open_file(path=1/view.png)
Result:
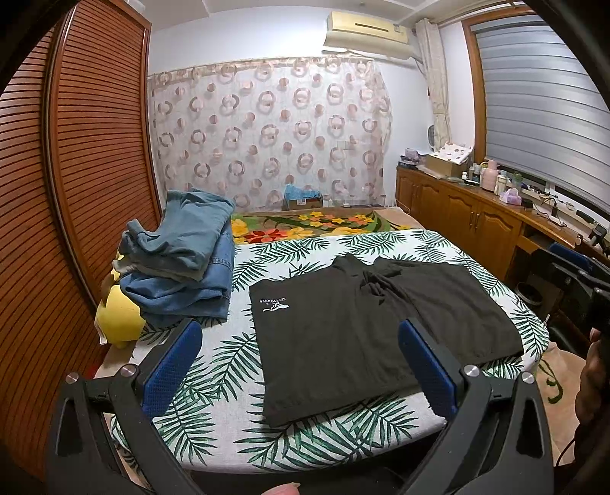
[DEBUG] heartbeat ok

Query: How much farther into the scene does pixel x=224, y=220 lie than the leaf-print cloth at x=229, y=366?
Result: 0.132 m
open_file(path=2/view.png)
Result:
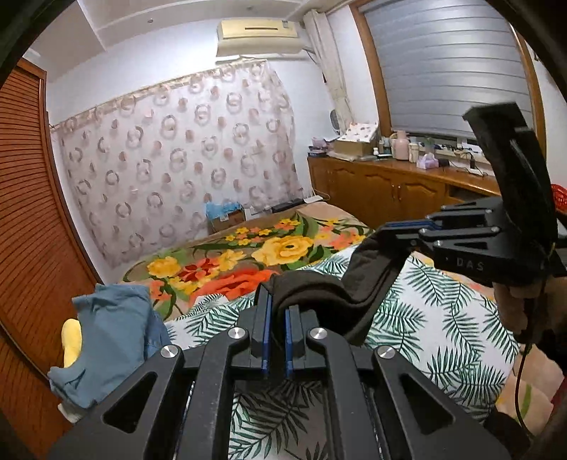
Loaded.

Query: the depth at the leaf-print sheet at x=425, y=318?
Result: 0.291 m
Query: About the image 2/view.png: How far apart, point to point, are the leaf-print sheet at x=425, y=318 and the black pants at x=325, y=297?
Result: 0.305 m
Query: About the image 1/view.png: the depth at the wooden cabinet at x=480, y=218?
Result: 1.199 m
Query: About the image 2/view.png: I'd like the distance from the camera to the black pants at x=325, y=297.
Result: 0.112 m
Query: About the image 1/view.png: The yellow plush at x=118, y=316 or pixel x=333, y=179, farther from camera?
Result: pixel x=333, y=179
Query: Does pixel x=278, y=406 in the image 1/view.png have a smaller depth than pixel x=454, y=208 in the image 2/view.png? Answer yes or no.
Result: no
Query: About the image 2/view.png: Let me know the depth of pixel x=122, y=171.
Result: 1.485 m
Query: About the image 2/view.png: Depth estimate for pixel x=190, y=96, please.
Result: 1.521 m
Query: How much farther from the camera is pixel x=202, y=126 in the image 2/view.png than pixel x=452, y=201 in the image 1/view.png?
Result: 0.227 m
